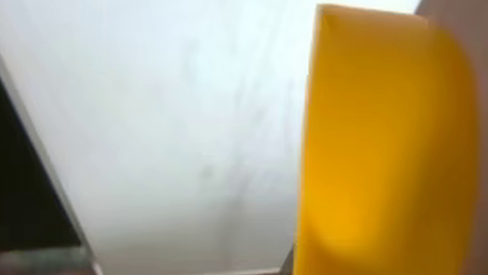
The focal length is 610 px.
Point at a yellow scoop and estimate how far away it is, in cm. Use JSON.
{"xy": [389, 169], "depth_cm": 9.5}
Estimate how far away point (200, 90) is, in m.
0.62
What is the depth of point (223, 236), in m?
1.06
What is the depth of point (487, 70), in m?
0.42
